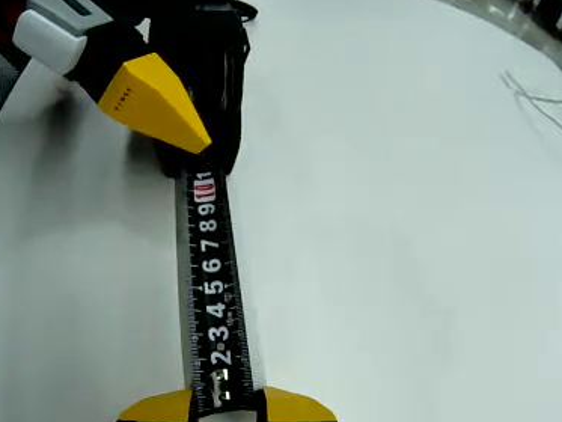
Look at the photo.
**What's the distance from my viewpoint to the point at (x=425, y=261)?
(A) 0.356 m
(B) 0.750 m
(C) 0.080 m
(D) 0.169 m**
D

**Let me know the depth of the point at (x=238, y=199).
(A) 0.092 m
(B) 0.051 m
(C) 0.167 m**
C

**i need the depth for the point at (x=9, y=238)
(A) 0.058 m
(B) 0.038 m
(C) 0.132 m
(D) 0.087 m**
C

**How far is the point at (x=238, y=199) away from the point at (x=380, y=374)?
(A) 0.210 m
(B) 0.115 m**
B

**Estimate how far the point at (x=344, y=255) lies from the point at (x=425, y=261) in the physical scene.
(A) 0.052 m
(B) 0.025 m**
A

